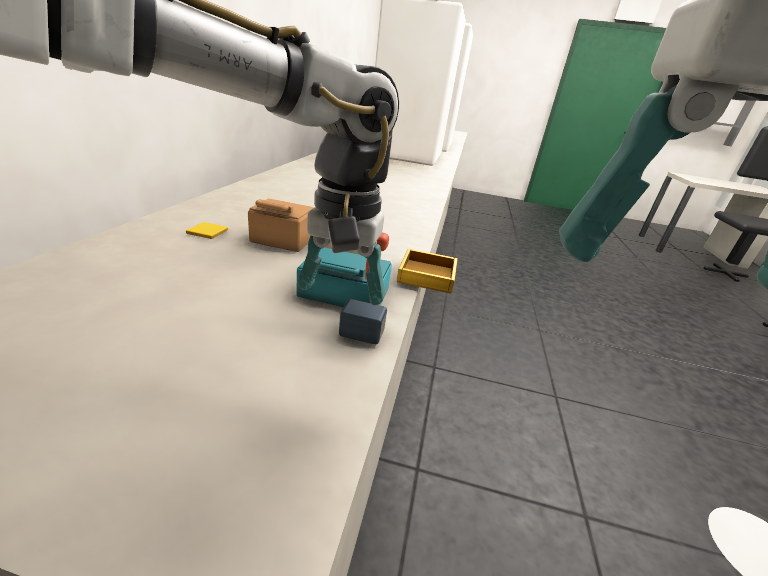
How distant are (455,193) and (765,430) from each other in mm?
3994

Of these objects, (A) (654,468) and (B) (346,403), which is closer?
(B) (346,403)

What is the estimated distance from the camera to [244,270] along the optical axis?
2.582ft

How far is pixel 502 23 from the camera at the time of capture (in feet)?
14.690

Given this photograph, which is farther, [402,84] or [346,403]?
[402,84]

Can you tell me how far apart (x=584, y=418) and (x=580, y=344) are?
0.651m

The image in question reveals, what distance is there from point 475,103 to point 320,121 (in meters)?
5.279

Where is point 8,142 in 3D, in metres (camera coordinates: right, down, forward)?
(-1.035, -0.401, 1.041)

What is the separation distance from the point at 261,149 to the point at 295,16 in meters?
0.885

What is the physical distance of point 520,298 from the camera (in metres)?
2.709

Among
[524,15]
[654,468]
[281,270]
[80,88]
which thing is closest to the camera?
[281,270]

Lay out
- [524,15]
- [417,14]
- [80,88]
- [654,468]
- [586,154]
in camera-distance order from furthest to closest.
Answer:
1. [586,154]
2. [524,15]
3. [417,14]
4. [654,468]
5. [80,88]

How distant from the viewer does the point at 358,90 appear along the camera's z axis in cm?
31.4

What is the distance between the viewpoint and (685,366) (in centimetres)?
221.2

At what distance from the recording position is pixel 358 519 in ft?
3.503

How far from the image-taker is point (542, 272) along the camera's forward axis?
10.386 feet

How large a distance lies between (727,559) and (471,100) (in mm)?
4948

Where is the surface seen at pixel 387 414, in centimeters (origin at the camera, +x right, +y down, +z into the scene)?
(1.3, 45.5, 136.0)

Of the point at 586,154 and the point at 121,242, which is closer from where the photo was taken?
the point at 121,242

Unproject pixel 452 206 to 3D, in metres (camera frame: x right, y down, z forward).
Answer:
(0.833, -0.991, 4.595)

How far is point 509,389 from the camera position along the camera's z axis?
6.087 ft

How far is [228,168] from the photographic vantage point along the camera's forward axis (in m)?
2.041

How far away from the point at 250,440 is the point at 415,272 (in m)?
0.467
